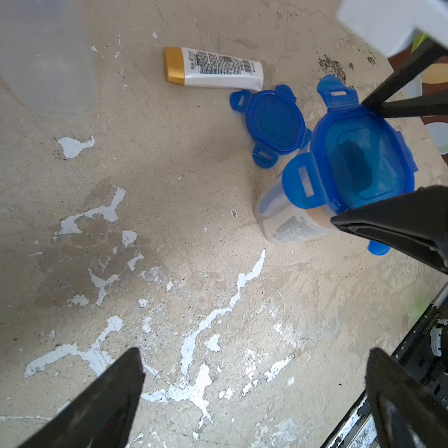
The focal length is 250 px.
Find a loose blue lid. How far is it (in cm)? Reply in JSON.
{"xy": [270, 124], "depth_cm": 33.2}
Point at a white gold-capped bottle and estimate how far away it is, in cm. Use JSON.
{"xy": [212, 71], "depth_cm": 29.4}
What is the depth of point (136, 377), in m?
0.09
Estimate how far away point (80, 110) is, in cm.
25.2
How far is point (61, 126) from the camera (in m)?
0.24
